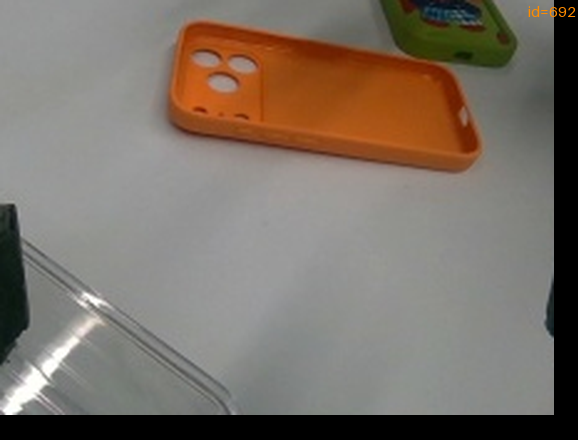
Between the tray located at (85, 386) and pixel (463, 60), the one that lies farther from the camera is pixel (463, 60).
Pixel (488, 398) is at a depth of 200 mm.
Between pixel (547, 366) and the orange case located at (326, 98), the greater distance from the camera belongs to the orange case located at (326, 98).
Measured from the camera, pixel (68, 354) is 176 mm away.
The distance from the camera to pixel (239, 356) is 189 mm.
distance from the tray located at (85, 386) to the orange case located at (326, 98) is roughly 183 mm
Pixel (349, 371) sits 195 mm from the camera.
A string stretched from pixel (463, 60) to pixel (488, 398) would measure 207 mm.
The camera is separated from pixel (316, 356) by 195 mm.
